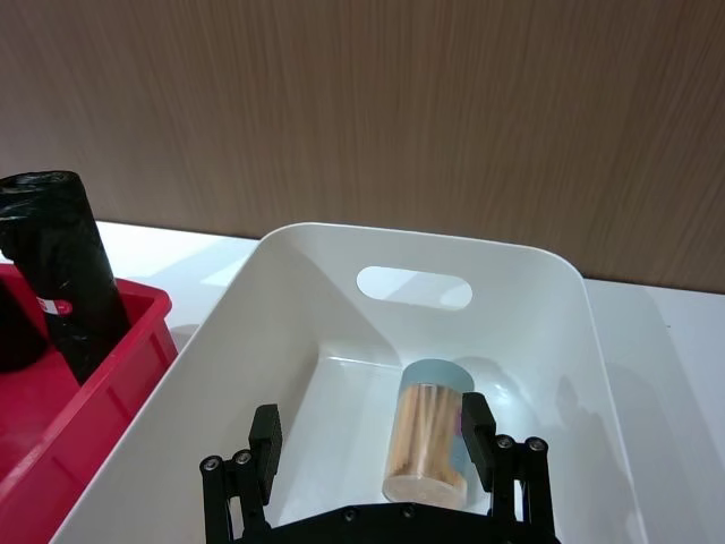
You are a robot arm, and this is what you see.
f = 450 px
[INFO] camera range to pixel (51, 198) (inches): 9.6
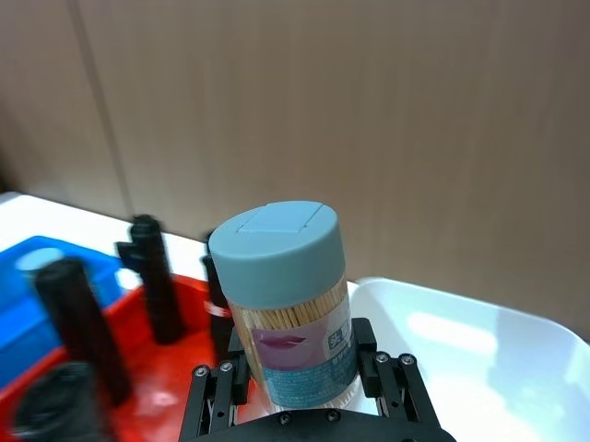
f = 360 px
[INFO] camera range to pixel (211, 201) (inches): 23.0
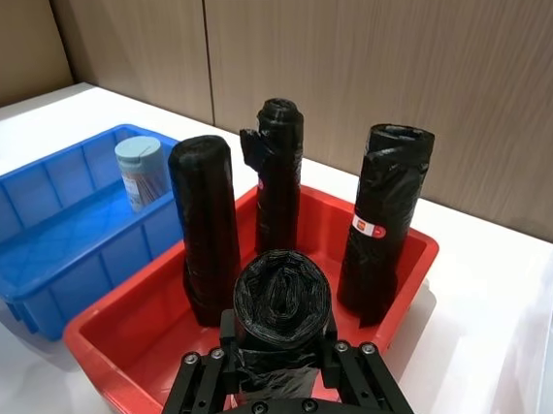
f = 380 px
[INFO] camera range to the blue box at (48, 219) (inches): 17.0
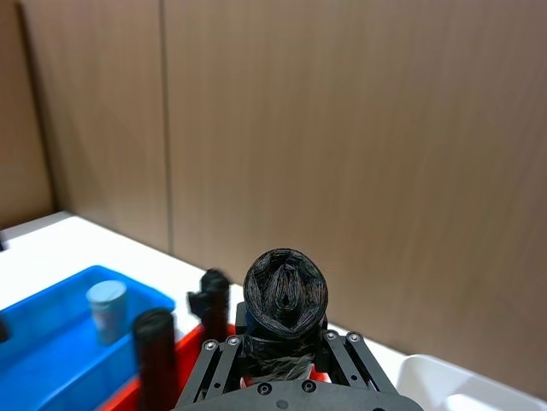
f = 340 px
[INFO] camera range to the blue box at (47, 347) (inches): 18.6
